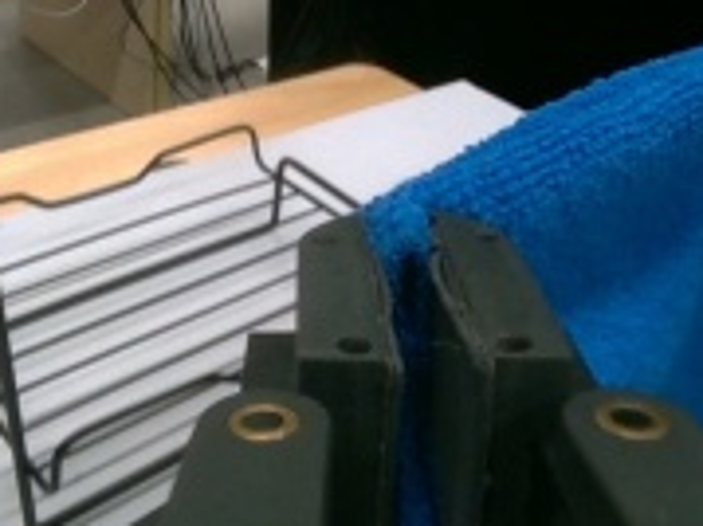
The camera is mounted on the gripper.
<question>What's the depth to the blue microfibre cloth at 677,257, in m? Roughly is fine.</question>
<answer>0.16 metres.</answer>
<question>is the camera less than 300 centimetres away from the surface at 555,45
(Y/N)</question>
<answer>Y.</answer>
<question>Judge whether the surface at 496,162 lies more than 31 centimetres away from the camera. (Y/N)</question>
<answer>N.</answer>
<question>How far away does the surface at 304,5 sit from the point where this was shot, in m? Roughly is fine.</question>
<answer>1.52 metres.</answer>
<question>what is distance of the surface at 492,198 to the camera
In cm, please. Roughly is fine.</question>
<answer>12 centimetres.</answer>
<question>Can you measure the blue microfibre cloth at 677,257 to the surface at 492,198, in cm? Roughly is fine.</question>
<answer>6 centimetres.</answer>
